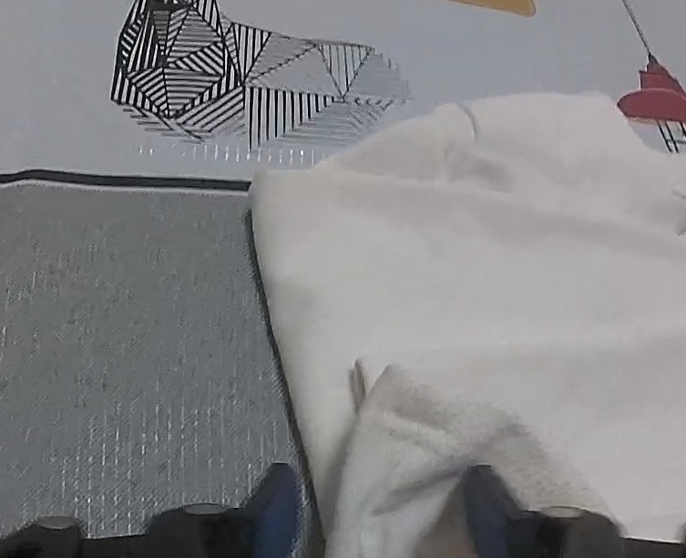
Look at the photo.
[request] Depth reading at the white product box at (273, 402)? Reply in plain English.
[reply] I can't see the white product box here.
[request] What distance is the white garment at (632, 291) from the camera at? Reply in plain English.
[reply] About 9.0 in from the camera.
